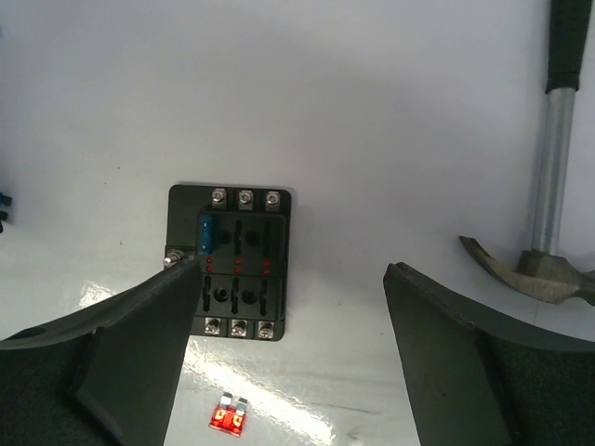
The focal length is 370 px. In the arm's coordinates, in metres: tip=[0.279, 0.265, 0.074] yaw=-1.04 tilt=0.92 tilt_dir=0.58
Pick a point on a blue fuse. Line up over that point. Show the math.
Blue fuse: pixel (207, 222)
Spot straight below the gripper: (297, 261)
Gap right in the image ≈ -0.043 m
Gap up in the image ≈ 0.021 m
Image right, in the arm's axes = (cos(yaw), sin(yaw)) = (cos(-1.04), sin(-1.04)) = (0.506, -0.862)
Image up, in the arm's axes = (-sin(yaw), cos(yaw)) = (0.862, 0.506)
Move = gap right · image right + gap up · image up = -0.043 · (0.506, -0.862) + 0.021 · (0.862, 0.506) = (-0.004, 0.048) m
New position = tip + move = (0.279, 0.265) + (-0.004, 0.048) = (0.275, 0.313) m
Length of the move = √((-0.004)² + 0.048²) = 0.048 m
Lined up to begin with (within 0.02 m)? 0.048 ≥ 0.02, so no
